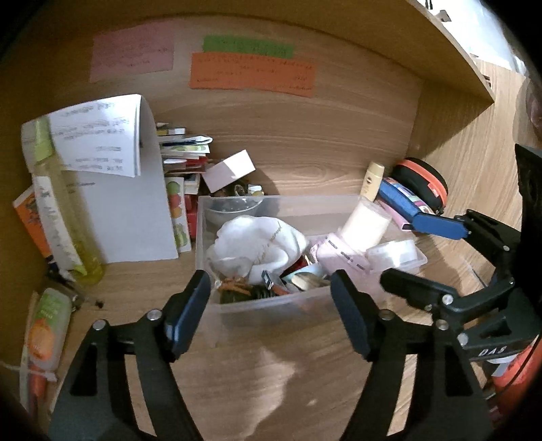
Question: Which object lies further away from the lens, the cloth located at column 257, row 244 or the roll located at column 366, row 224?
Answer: The roll

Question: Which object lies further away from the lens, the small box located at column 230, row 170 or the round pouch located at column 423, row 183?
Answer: The round pouch

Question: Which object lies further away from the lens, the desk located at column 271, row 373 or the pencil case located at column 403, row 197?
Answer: The pencil case

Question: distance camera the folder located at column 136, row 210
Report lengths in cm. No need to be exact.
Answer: Roughly 21 centimetres

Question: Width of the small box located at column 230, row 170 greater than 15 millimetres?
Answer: Yes

